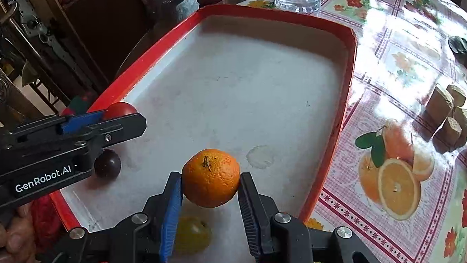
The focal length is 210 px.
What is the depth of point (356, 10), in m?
0.248
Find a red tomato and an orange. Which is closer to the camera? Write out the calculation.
Red tomato: pixel (119, 109), depth ~ 16.4 cm
Orange: pixel (212, 172), depth ~ 10.7 cm
Comparison: 10.7 < 16.4
Closer: orange
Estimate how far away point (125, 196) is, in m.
0.158
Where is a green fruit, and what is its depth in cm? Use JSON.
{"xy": [194, 235], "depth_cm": 10.9}
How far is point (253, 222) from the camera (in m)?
0.076
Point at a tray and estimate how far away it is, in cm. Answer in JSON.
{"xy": [254, 84], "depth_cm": 19.8}
